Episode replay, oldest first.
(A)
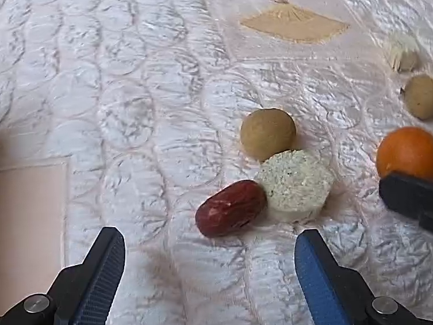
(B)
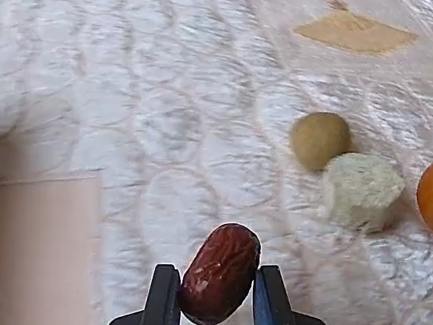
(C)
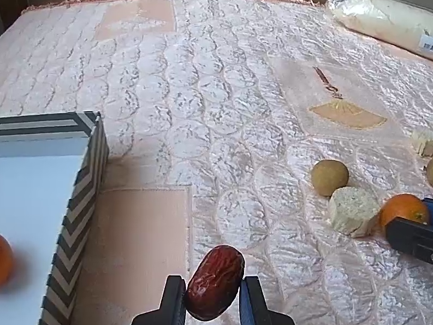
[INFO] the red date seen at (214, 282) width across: 1.7 centimetres.
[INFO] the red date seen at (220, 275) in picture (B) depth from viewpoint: 11.5 centimetres.
